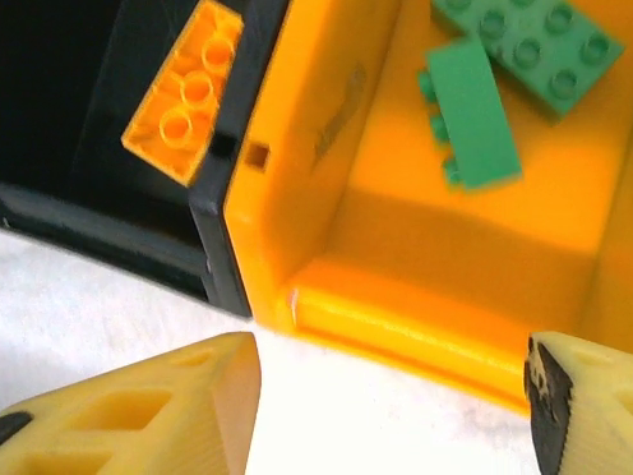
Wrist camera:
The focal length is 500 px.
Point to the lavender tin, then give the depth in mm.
Not in view.

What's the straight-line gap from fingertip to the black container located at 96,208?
136 mm.

